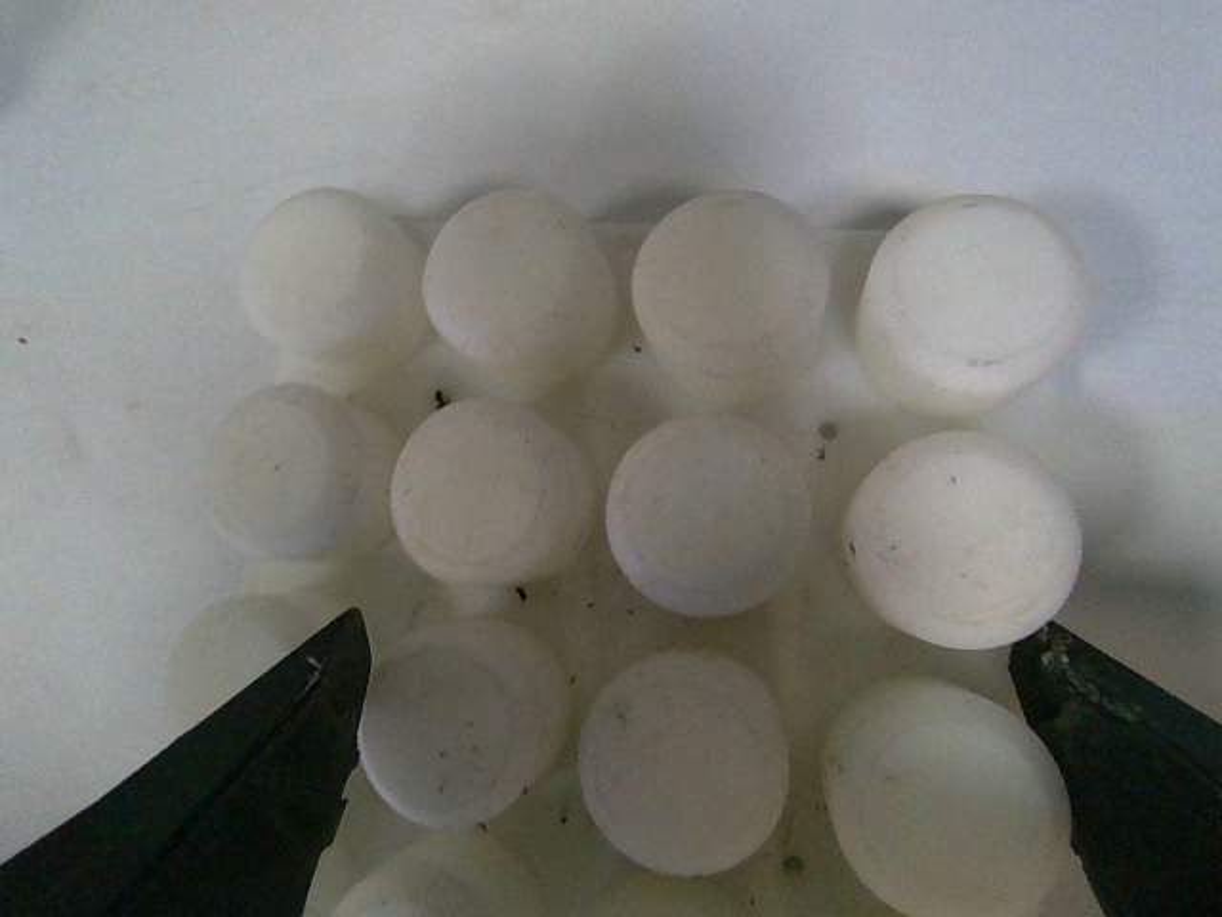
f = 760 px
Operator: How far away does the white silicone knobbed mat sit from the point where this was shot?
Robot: 4.2 inches
